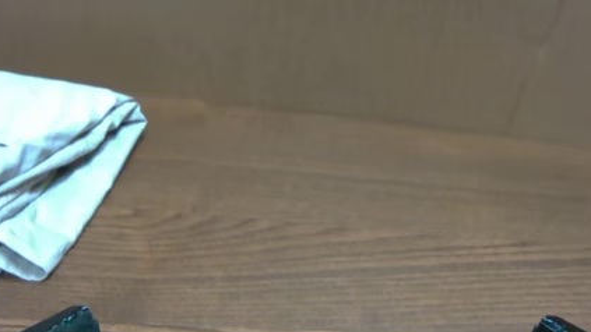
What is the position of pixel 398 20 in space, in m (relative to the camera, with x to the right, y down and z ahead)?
(0.128, -0.180, 0.556)

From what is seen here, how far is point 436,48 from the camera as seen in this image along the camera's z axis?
57.6cm

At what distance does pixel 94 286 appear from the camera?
1.019 ft

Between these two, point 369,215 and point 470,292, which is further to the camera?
point 369,215

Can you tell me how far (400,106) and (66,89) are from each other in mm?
404

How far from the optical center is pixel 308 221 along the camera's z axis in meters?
0.41

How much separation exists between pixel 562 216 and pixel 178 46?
1.594 feet

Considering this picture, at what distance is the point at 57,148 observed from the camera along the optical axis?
38.4 centimetres

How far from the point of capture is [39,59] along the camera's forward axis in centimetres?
57.8

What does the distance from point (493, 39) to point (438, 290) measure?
37.2 cm

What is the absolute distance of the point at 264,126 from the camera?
22.03 inches

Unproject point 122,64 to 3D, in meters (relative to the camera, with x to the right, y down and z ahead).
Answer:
(-0.217, -0.127, 0.583)

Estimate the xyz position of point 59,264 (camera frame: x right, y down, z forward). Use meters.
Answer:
(-0.165, 0.069, 0.324)

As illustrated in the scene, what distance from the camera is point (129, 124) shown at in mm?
466

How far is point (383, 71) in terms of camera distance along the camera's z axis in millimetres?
593

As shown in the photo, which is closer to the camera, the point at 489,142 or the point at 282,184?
the point at 282,184

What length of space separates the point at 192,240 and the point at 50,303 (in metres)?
0.10

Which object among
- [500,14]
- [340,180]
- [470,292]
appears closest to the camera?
[470,292]

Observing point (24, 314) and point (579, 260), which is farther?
point (579, 260)

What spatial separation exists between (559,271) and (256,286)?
0.881 ft

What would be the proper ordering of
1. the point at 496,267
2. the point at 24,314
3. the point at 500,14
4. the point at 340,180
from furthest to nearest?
the point at 500,14 → the point at 340,180 → the point at 496,267 → the point at 24,314

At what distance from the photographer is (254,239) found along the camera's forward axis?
0.38 m

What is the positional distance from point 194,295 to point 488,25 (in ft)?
1.57
